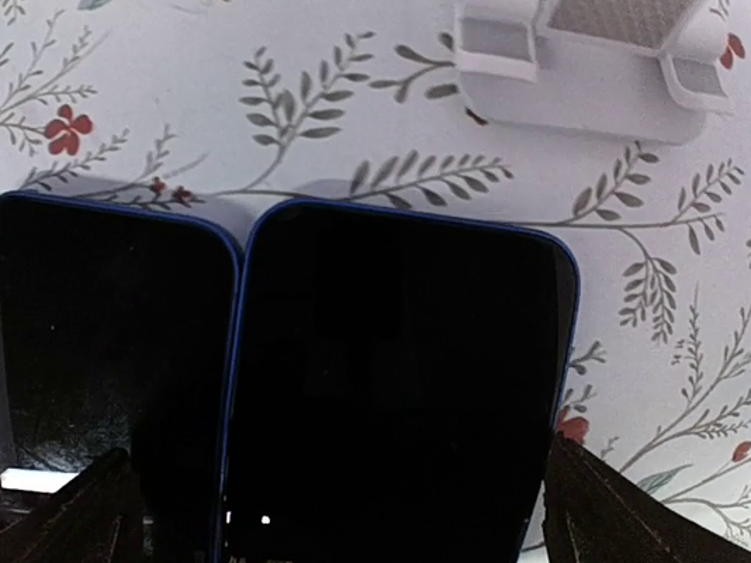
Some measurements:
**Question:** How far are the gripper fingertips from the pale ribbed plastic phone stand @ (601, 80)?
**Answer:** 10.4 cm.

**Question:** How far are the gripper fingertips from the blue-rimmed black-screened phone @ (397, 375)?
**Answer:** 2.6 cm.

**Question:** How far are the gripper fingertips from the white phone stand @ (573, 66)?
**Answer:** 10.3 cm.

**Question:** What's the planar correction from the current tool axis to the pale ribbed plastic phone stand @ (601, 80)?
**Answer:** Right by 5.9 cm, then up by 7.8 cm.

